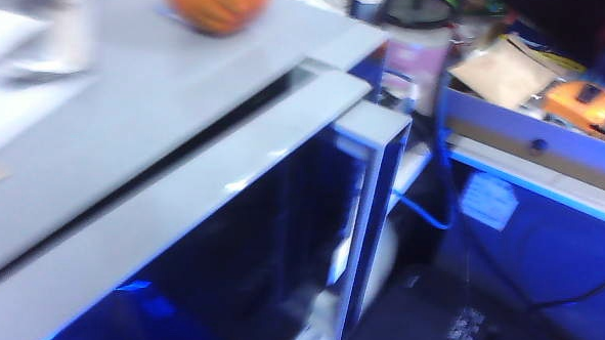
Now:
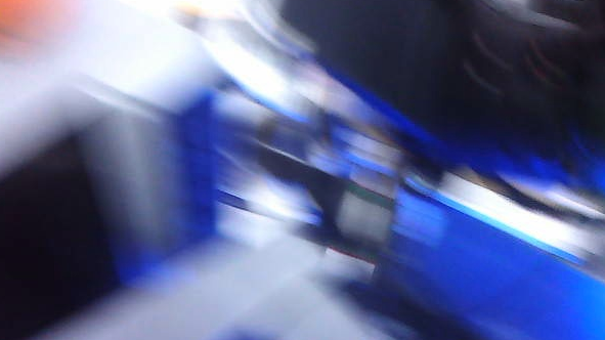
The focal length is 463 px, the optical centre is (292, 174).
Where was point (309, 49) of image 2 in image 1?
moved
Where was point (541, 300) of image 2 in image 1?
out of view
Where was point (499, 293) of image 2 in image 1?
[581, 277]
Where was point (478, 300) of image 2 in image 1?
[560, 286]
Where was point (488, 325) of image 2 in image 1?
[570, 311]
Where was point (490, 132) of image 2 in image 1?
moved
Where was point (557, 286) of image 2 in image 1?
out of view
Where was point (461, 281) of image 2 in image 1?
[542, 267]
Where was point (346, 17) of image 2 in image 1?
moved
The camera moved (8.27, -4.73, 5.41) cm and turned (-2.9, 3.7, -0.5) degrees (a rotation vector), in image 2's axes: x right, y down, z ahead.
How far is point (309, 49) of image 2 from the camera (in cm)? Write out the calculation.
In image 1: it moved, so can't triangulate
Depth by eye ≈ 13.5 cm
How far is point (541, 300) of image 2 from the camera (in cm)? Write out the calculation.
In image 1: out of view, so can't triangulate
Depth by eye ≈ 60.0 cm
